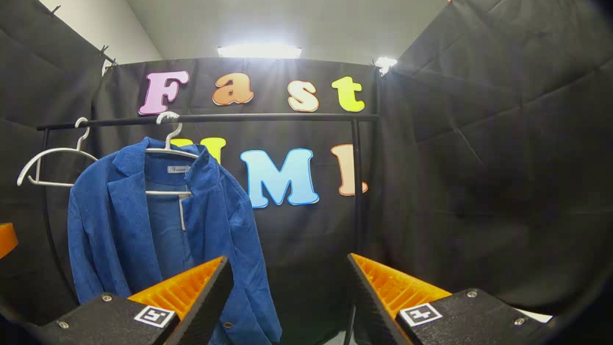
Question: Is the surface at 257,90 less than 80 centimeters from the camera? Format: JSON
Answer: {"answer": false}

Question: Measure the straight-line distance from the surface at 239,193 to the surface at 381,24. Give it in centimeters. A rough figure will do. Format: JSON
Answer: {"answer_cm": 278}

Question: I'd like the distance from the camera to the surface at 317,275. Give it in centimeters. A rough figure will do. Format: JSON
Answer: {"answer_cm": 99}

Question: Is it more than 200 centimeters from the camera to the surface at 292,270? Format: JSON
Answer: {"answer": false}

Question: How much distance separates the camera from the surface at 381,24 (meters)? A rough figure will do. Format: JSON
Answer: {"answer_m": 2.16}

